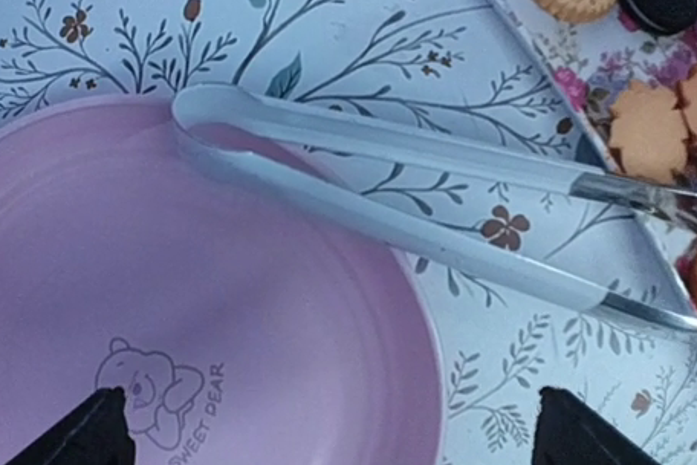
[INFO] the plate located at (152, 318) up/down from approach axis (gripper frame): 3.3 centimeters down
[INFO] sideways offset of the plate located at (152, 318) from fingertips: 6.1 centimeters to the left
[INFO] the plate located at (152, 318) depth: 16.5 centimeters
